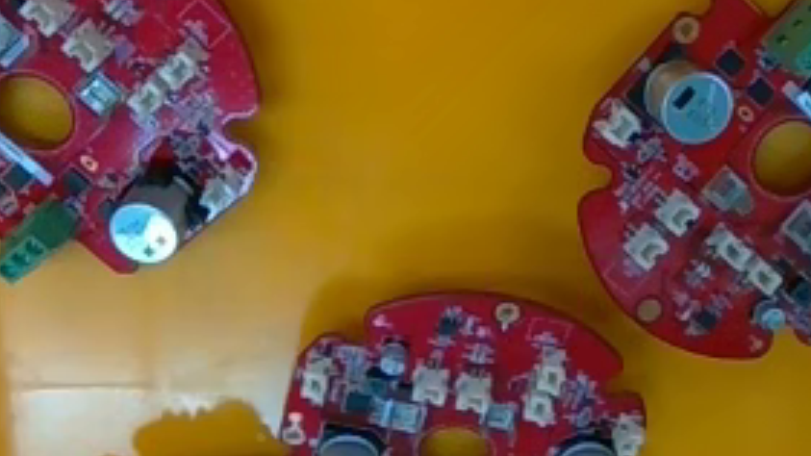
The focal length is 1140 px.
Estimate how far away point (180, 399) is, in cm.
29.6
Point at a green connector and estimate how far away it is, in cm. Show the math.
Position in the image: (41, 229)
Endpoints: (0, 274), (68, 207)
Size in the image = sqrt((68 - 0)^2 + (274 - 207)^2) = 95 px
Physical size ≈ 2.1 cm
Distance = focal length * physical size / size in the image = 1140 * 2.1 / 95 = 25.2 cm
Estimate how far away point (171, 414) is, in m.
0.298
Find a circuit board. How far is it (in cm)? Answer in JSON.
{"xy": [691, 229], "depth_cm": 26.9}
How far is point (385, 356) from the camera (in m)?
0.278
